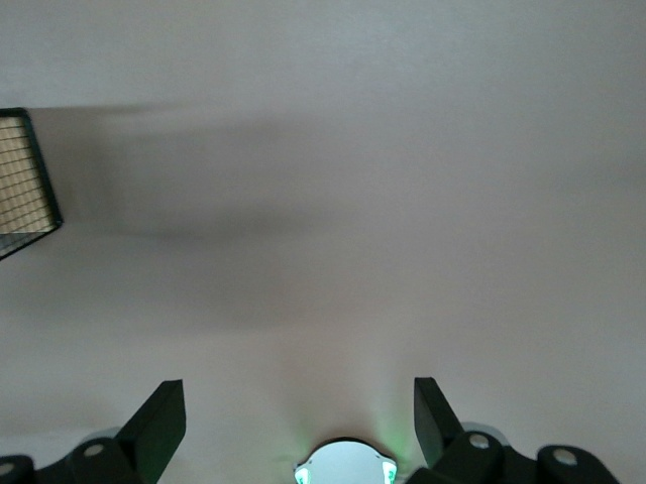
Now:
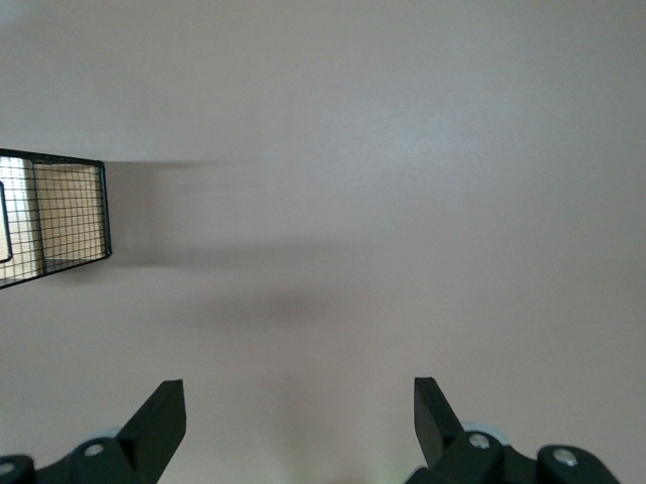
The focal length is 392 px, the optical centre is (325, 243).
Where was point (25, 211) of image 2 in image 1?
out of view
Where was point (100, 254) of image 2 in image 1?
[49, 226]
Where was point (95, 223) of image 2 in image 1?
[33, 190]
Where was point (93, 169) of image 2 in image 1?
[14, 122]
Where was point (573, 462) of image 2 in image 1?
on the gripper
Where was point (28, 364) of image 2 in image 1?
out of view
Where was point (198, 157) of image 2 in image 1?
[150, 99]
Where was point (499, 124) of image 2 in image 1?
[527, 41]
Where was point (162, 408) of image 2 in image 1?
on the gripper
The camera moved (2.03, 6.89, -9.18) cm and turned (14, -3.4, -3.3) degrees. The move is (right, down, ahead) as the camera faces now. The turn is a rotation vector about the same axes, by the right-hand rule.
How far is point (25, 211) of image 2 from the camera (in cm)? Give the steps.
In image 1: out of view, so can't triangulate
Depth by eye ≈ 48.9 cm
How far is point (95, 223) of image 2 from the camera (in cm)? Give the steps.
In image 1: (33, 190)
Lens distortion: small
Corrected for the turn = (33, 190) rotated by (-14, 3.4, 3.3) degrees = (70, 271)
Parallax in y = 271 - 223 = 48 px
Pixels from centre = 271 - 243 = 28 px
Depth = (focal length × move down - pixels from centre × move ahead) / parallax = (392 × 6.89 - 28 × (-9.18)) / 48 = (2700.88 - (-257.04)) / 48 = 2957.92 / 48 = 61.6 cm
